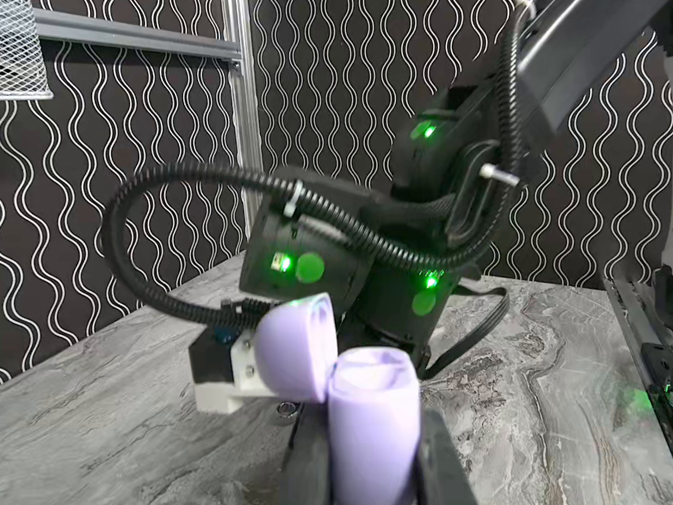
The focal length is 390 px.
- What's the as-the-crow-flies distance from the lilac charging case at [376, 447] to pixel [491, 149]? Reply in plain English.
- 16.3 centimeters
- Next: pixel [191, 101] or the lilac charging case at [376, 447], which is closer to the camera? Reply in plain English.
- The closer one is the lilac charging case at [376, 447].
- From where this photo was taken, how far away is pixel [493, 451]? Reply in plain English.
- It's roughly 36.3 centimeters from the lens.
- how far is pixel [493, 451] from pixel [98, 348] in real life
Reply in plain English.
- Around 51.3 centimeters.
